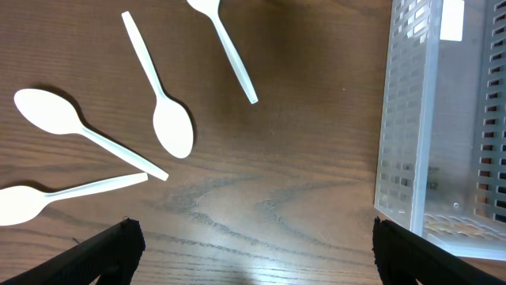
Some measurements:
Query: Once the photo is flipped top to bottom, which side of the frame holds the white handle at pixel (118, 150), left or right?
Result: Left
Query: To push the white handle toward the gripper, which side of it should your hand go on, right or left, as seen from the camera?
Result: Left
